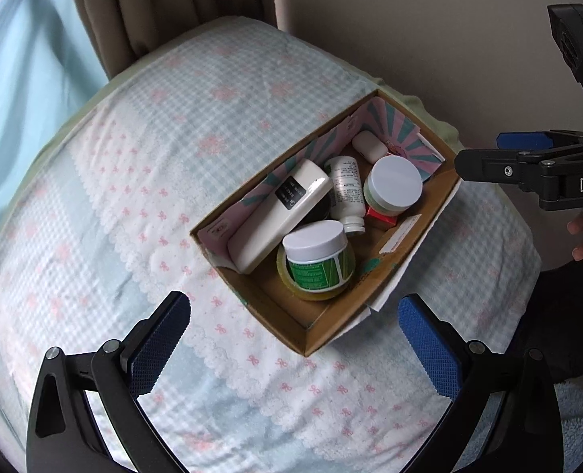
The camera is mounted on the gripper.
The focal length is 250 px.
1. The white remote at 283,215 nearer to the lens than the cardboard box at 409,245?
Nope
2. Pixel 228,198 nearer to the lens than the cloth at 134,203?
Yep
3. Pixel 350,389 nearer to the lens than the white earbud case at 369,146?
Yep
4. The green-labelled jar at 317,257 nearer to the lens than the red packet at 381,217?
Yep
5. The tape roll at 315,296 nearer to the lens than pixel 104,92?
Yep
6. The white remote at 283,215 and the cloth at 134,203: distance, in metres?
0.262 m
